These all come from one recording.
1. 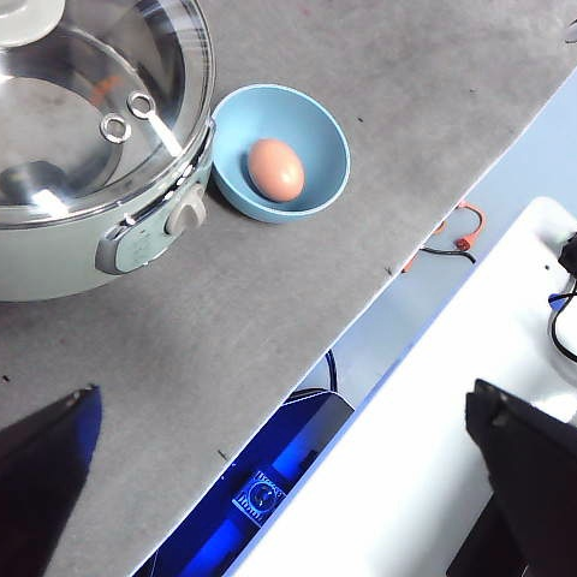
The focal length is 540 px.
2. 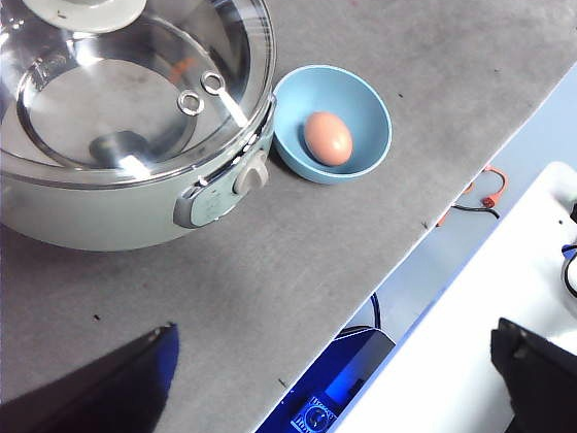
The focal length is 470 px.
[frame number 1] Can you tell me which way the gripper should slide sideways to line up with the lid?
Left.
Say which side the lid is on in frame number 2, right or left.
Left.
